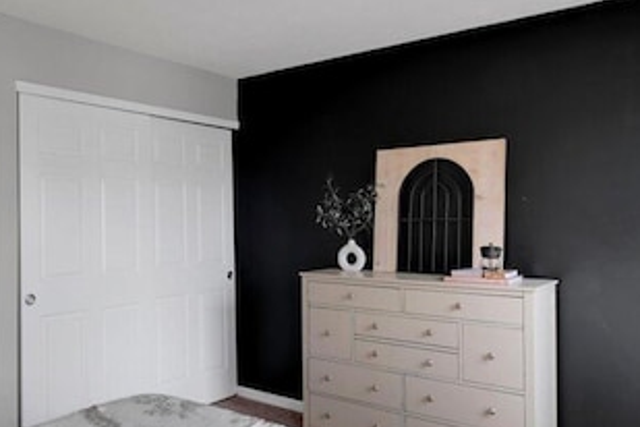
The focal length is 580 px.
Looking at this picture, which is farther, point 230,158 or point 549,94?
point 230,158

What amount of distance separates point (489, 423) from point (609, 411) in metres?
0.63

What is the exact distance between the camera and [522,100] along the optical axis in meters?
3.33

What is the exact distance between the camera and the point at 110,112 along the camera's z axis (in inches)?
134

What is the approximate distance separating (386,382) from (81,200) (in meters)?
1.98

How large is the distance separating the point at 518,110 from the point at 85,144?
7.94ft

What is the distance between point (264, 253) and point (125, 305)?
1178mm

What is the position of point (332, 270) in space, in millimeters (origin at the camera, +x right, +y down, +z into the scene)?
(53, 366, 3781)

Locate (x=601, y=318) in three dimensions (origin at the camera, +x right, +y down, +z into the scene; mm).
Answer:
(1356, 519, 3104)

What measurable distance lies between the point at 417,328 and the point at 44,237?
2.04 m

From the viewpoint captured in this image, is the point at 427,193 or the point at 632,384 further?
the point at 427,193

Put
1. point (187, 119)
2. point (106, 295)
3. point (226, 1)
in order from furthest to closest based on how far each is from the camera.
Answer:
point (187, 119) > point (106, 295) > point (226, 1)

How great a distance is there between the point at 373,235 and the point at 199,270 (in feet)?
4.09

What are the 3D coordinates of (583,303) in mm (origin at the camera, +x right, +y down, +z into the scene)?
(1290, 456, 3154)

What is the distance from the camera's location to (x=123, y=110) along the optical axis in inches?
137

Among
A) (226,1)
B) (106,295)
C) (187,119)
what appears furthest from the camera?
(187,119)

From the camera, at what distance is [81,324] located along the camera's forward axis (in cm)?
318

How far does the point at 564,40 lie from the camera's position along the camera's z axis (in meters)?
3.24

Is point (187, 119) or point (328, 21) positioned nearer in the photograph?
point (328, 21)

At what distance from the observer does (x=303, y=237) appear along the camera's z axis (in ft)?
13.4

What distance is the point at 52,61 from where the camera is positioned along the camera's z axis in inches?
120

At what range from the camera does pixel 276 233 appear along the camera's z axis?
424 centimetres

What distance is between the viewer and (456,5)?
306 centimetres
